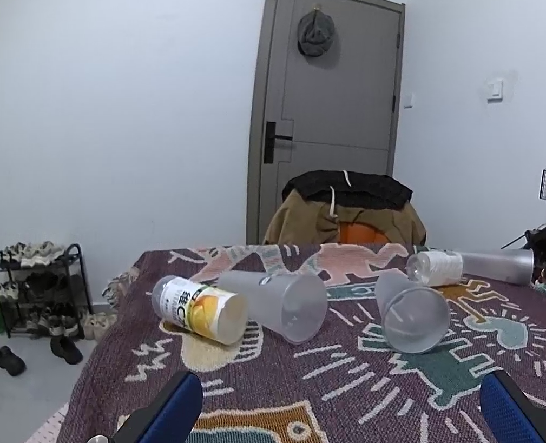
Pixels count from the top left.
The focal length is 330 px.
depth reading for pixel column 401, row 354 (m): 0.35
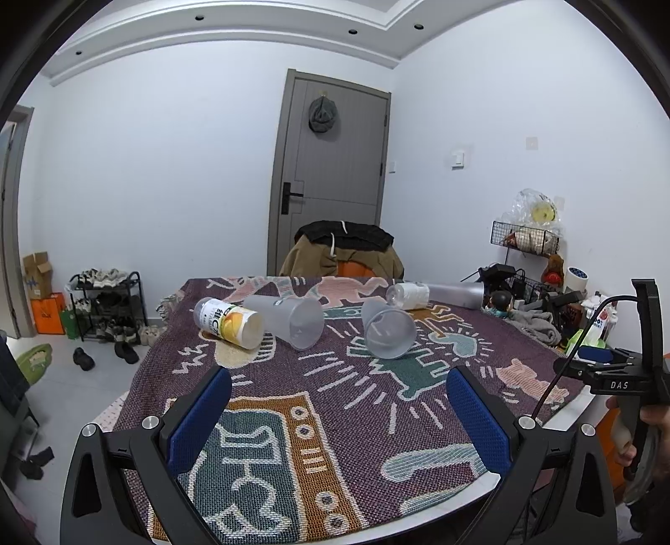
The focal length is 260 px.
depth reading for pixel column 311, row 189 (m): 1.78
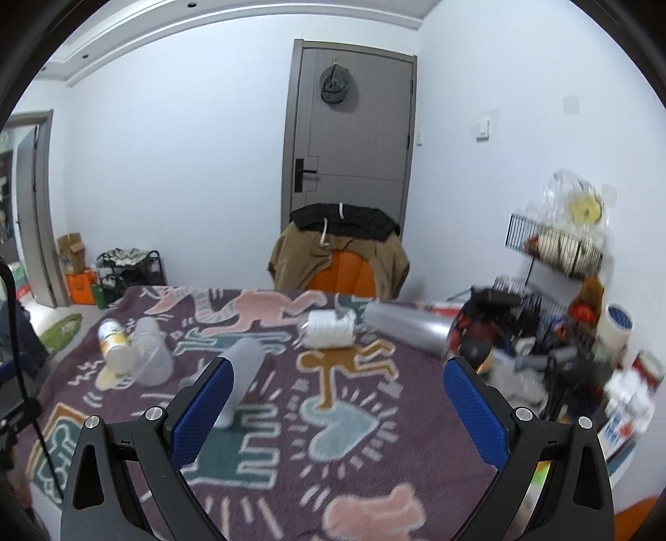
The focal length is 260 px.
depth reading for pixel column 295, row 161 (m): 1.55
